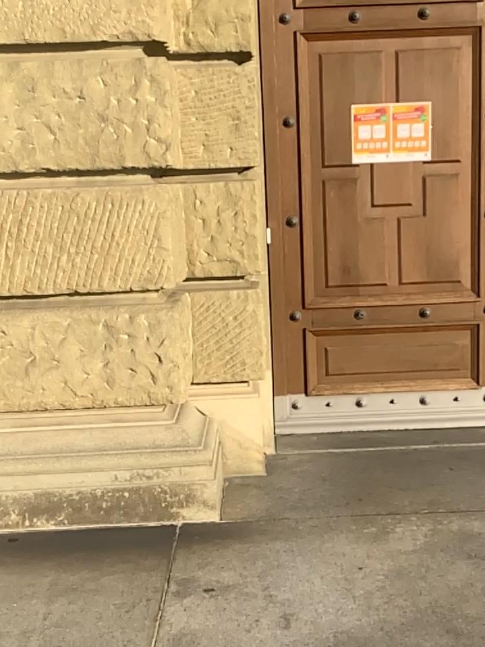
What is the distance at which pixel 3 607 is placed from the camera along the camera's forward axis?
371 centimetres

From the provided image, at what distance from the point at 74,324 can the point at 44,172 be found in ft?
2.11

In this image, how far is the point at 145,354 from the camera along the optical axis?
15.1 ft

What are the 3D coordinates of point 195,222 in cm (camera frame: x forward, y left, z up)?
(483, 21, 45)

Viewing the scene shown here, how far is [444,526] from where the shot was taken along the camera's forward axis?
432 cm

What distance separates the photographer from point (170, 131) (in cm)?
459

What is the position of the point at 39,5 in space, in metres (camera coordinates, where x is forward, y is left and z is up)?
(4.39, 0.82, 1.28)

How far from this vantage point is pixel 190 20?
486 centimetres

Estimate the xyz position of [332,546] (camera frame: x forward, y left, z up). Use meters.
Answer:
(4.18, -0.35, -0.88)

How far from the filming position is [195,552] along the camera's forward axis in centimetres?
421

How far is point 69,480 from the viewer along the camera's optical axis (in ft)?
14.2

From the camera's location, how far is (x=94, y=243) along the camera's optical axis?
4.54 meters

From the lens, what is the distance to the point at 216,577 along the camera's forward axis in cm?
393
